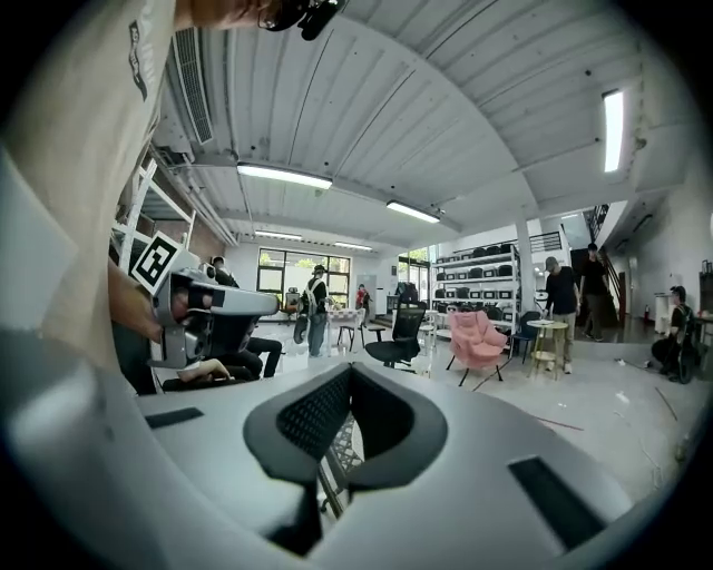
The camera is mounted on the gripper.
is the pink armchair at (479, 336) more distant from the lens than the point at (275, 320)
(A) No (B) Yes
A
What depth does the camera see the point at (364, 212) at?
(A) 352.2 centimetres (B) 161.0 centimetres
A
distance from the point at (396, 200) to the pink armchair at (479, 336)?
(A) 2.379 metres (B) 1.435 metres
A
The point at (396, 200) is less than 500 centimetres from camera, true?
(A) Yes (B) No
A
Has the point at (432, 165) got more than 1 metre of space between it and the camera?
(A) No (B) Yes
B
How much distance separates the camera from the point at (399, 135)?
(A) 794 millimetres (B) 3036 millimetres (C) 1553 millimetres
C
